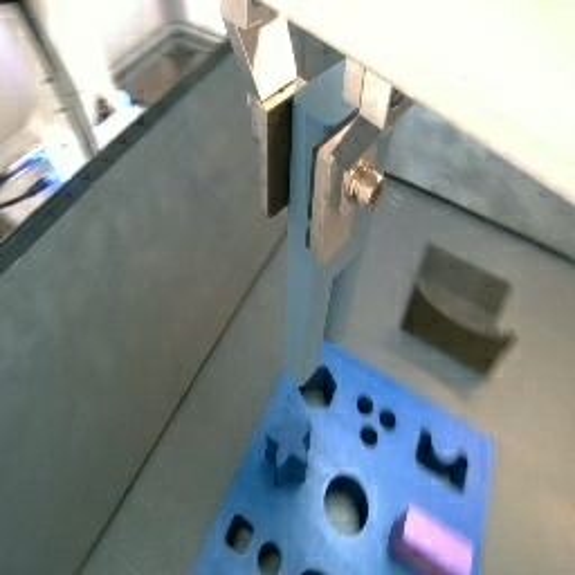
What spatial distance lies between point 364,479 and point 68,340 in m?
0.32

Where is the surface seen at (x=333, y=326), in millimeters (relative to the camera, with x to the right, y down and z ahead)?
(37, 19, 245)

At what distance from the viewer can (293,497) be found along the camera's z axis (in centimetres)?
34.4

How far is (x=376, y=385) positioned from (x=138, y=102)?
0.58 metres

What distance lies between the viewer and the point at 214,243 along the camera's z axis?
48.4 cm

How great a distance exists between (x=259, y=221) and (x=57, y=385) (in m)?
0.31

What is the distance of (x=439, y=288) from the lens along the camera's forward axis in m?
0.52

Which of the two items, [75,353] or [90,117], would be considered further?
[90,117]

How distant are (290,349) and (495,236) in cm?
49.8

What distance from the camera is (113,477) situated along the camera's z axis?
0.38m

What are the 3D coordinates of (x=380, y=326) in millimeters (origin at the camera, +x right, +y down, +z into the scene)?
(140, 39, 494)

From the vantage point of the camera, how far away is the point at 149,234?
0.43 metres

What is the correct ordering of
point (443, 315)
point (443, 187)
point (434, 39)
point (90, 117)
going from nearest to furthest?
1. point (434, 39)
2. point (443, 315)
3. point (90, 117)
4. point (443, 187)

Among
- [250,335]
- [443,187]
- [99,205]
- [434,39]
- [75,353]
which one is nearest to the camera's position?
[434,39]

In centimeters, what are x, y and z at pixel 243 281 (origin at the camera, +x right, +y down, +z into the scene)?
(-5.4, -0.9, 51.1)

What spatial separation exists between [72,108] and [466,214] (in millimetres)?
628

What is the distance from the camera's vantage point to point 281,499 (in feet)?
1.13

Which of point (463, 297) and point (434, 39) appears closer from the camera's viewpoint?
point (434, 39)

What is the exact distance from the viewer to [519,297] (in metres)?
0.52

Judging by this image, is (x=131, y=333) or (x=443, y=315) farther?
(x=443, y=315)

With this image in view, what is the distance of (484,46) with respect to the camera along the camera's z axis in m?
0.07

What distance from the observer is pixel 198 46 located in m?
0.97

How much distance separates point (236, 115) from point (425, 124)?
0.33m
